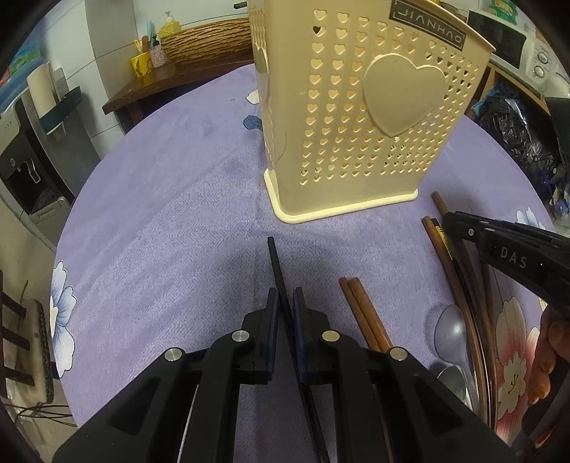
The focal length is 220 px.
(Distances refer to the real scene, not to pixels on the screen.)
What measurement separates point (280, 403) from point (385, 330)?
0.251 feet

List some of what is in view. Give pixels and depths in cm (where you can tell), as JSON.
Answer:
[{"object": "cream utensil holder", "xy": [356, 118], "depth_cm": 9.2}, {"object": "black chopstick", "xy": [276, 264], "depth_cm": 13.9}, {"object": "black bag", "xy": [517, 132]}, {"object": "wicker basket", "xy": [203, 39]}]

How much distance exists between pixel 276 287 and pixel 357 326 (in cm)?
5.5

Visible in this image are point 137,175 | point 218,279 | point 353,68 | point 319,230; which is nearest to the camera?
point 353,68

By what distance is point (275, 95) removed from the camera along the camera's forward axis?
78 mm

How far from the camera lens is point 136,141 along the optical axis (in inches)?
8.95

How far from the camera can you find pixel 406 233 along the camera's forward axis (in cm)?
15.4

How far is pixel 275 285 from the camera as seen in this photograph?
133 mm

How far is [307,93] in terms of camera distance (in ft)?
0.249

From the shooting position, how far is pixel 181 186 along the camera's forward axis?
17.7 cm

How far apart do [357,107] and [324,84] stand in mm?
22

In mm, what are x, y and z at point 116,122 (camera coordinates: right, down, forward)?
(-628, -432, 540)

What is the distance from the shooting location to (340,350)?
0.067 m

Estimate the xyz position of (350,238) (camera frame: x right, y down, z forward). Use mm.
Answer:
(46, 0, 151)

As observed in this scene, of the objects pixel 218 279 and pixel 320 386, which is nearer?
pixel 320 386

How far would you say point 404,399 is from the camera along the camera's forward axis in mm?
42

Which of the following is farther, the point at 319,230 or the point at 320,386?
the point at 319,230

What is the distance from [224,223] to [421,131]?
150mm
